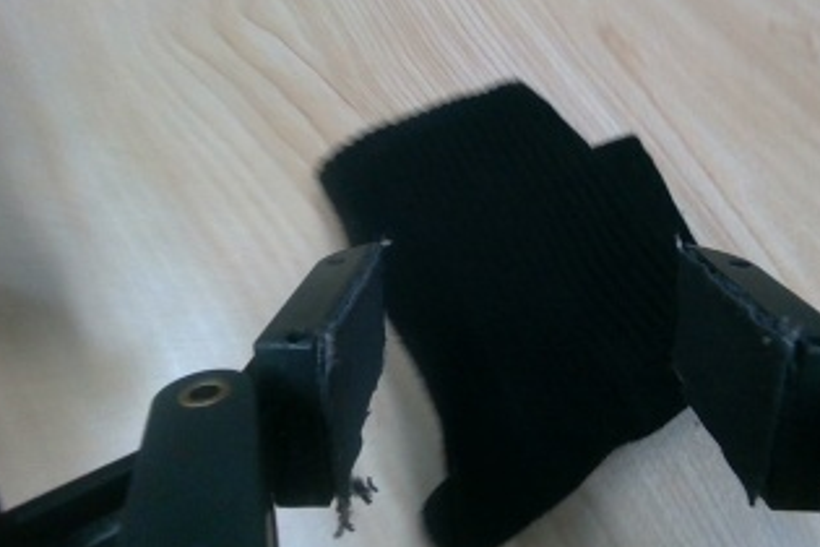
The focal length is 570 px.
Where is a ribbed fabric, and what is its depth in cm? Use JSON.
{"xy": [529, 220], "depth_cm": 16.2}
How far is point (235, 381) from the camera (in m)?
0.07
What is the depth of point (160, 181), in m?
0.17
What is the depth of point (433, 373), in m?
0.14
